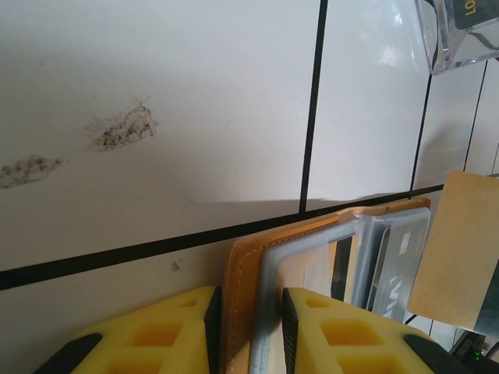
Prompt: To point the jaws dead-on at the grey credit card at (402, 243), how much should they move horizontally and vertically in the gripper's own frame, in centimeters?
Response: The sideways and vertical offset from the gripper's axis to the grey credit card at (402, 243) is 7.6 centimeters right and 2.1 centimeters down.

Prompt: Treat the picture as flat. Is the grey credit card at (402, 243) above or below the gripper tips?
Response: In the picture, the grey credit card at (402, 243) is above the gripper tips.

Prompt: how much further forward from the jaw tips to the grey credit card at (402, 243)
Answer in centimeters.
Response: To be level with the grey credit card at (402, 243), the gripper must still advance 5.8 centimeters.

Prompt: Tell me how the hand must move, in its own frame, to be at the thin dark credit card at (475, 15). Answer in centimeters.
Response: Measured from the fingertips in the tool frame, the thin dark credit card at (475, 15) lies 10.9 centimeters right, 8.2 centimeters up and 10.4 centimeters forward.

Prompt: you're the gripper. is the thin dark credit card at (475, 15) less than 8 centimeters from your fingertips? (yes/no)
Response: no

